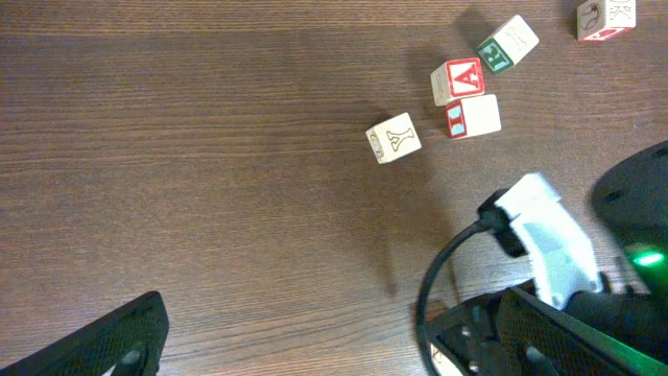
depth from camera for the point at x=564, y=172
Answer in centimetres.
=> around 31.9 centimetres
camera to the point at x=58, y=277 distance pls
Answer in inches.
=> around 10.4 inches
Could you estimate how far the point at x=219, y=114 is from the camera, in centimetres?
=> around 28.0 centimetres
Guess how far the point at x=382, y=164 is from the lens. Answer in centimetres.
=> around 29.7 centimetres
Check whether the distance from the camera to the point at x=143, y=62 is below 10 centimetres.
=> no
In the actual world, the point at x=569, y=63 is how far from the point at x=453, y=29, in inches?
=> around 4.7 inches
